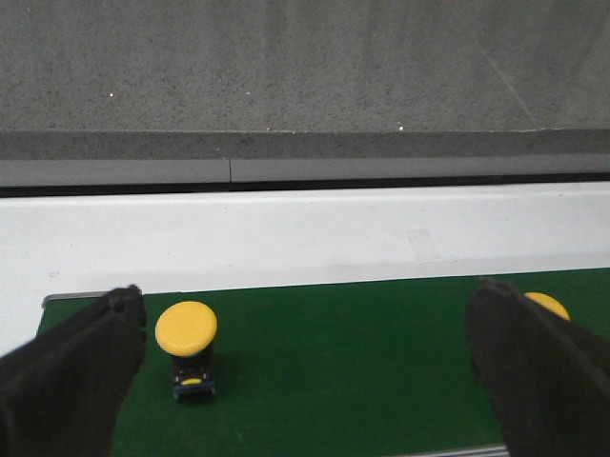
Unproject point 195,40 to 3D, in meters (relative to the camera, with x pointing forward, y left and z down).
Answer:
(0.667, 0.156, -0.237)

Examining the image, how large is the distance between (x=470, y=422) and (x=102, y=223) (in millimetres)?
427

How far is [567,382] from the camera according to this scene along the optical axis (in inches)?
2.79

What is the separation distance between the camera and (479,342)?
0.099 metres

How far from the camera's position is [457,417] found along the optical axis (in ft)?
1.128

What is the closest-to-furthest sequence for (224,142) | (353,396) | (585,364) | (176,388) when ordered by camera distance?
1. (585,364)
2. (176,388)
3. (353,396)
4. (224,142)

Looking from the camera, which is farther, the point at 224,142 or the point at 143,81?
the point at 143,81

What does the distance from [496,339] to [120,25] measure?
726mm

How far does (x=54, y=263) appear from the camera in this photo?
49.4 cm

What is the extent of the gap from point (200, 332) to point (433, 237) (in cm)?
34.5

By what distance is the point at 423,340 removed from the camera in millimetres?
386

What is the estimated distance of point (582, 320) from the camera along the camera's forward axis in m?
0.409

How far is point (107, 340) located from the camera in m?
0.084

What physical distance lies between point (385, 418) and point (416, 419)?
0.076 ft

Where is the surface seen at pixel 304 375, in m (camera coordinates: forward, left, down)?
(0.357, 0.001, 0.128)

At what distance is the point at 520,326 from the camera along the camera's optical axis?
0.274ft

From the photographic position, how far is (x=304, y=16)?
746 mm

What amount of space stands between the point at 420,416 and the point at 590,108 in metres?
0.483

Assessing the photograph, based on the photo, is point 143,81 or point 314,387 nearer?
point 314,387

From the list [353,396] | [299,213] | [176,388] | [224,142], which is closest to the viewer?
[176,388]

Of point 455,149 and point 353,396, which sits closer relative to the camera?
point 353,396

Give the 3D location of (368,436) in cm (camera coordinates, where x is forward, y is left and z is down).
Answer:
(33.0, -4.4, 16.1)

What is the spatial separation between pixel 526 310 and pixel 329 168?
0.515 meters
